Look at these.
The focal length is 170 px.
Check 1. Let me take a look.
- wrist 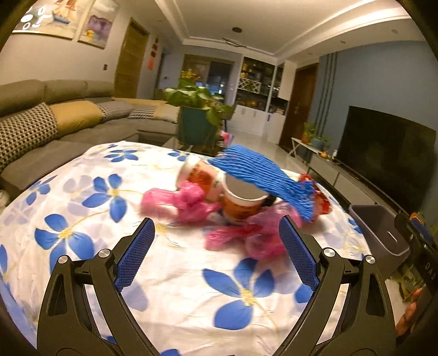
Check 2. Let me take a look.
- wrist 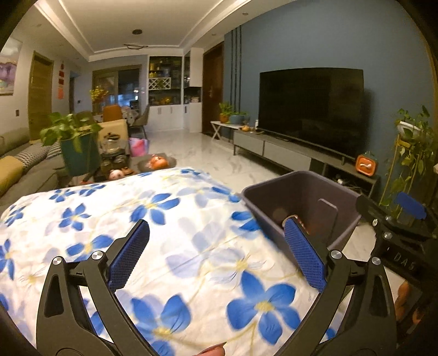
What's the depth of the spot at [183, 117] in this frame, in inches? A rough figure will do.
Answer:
185
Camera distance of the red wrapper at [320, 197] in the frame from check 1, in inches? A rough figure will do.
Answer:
10
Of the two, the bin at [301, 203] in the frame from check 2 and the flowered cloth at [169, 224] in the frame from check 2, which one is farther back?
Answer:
bin
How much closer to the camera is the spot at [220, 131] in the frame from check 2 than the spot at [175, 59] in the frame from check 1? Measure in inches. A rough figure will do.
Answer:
24
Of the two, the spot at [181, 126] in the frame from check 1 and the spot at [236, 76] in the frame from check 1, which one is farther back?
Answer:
spot at [236, 76] in the frame from check 1
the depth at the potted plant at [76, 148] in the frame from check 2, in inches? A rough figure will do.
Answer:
15
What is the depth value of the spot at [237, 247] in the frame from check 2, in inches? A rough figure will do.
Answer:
9
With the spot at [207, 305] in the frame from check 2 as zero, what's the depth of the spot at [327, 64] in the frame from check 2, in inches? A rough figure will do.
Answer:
41
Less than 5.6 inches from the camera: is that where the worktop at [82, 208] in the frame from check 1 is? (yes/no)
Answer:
no
